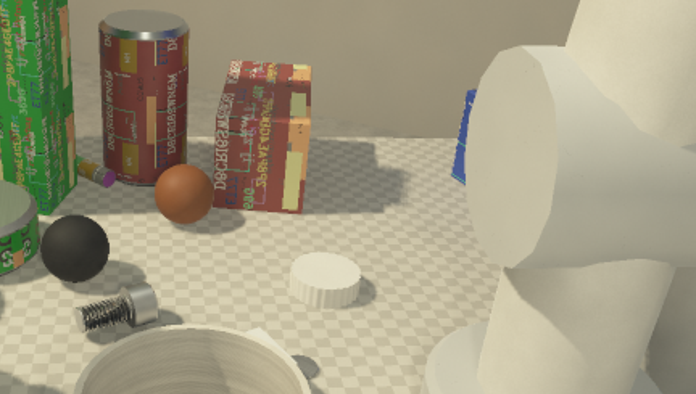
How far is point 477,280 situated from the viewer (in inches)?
22.72

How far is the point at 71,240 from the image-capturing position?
494 millimetres

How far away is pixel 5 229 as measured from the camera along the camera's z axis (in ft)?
1.648

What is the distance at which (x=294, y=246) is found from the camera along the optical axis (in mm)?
589

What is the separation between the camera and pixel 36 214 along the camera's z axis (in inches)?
20.86

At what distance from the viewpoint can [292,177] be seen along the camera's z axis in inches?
24.29

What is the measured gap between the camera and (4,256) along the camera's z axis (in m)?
0.505

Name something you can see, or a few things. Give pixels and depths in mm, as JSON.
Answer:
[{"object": "cap", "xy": [324, 280], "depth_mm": 528}]
